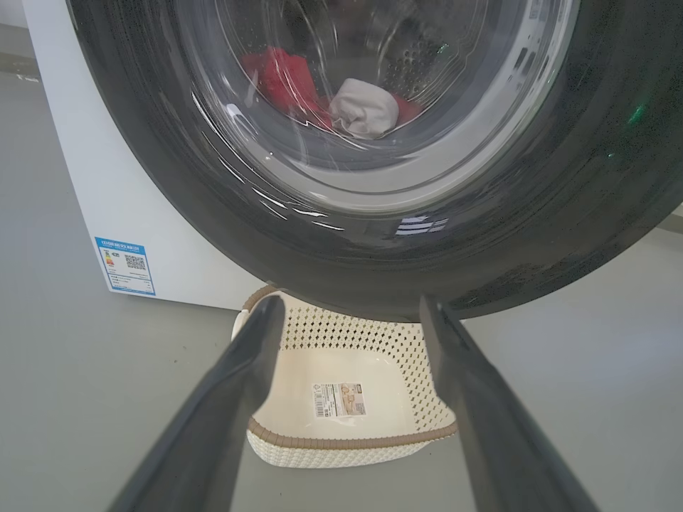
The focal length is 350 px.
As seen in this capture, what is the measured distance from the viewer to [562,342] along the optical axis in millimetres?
707

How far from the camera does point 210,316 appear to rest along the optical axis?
0.582m

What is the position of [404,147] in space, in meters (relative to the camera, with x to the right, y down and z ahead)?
(0.073, -0.126, 0.399)

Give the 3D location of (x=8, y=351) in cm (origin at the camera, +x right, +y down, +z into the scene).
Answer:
(-45.8, 13.2, 47.2)

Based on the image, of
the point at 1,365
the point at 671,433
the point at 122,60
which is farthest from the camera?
the point at 671,433

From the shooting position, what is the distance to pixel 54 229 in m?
0.632

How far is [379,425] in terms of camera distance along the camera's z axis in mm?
499

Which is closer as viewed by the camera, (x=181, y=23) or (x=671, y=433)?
(x=181, y=23)

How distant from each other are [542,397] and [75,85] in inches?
31.21

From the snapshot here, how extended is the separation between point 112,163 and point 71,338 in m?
0.280

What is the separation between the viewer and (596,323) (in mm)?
769

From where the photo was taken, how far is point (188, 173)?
345mm

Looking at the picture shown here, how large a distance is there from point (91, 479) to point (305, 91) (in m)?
0.519

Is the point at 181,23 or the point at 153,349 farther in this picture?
the point at 153,349

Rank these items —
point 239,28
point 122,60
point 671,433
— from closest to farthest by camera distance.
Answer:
point 122,60 < point 239,28 < point 671,433

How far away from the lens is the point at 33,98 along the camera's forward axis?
0.862 metres

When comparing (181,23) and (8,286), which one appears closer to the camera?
(181,23)

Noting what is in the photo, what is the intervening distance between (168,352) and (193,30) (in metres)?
0.426

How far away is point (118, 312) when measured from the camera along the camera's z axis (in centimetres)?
55.1

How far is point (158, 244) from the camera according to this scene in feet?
1.593

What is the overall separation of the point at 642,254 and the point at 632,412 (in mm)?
640

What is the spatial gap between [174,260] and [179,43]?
0.295m

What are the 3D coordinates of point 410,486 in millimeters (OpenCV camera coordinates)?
(90, 304, 456)
